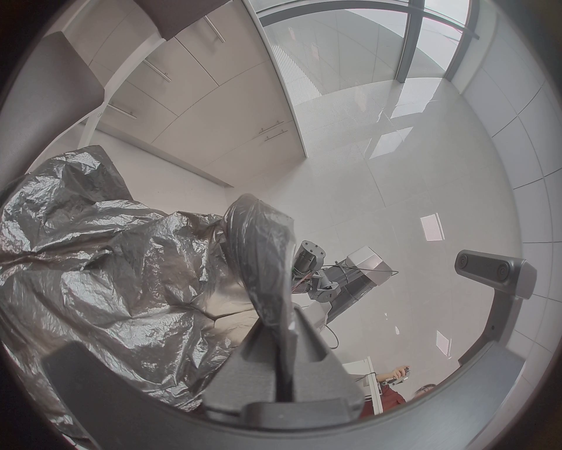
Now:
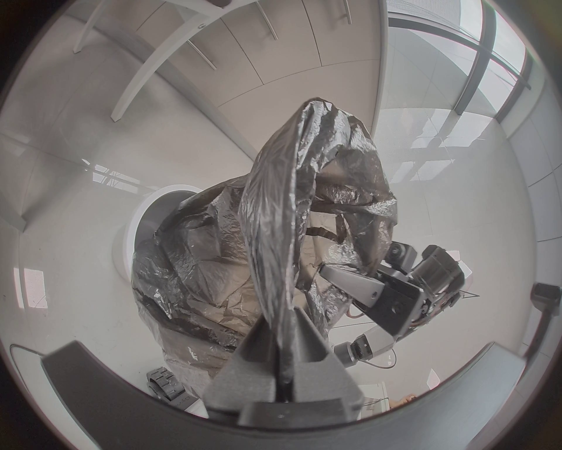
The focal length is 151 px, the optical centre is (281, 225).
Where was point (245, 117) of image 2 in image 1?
[176, 145]
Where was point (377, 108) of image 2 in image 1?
[290, 103]
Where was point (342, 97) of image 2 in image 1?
[251, 104]
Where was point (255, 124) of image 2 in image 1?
[187, 147]
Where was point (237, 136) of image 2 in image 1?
[178, 160]
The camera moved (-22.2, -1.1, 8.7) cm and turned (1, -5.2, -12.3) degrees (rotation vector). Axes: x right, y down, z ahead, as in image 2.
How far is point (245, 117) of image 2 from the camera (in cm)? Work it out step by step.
Match in image 1: (176, 145)
Lens distortion: too large to triangulate
Depth ≈ 59.6 cm
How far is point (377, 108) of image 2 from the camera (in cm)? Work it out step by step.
Match in image 1: (290, 103)
Lens distortion: too large to triangulate
Depth ≈ 51.3 cm
